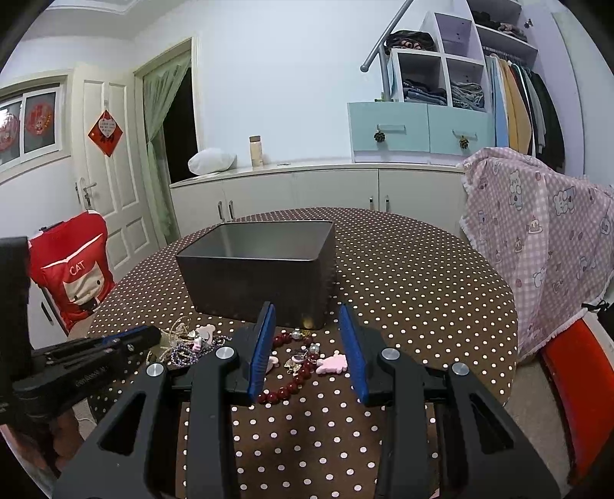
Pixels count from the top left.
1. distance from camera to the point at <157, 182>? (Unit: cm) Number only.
201.9
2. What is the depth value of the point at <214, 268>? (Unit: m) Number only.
0.196
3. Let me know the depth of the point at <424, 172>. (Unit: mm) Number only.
883
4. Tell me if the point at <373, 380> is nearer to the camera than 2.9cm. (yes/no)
no
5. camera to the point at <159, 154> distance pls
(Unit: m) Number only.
2.042
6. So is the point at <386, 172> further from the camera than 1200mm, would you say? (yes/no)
no
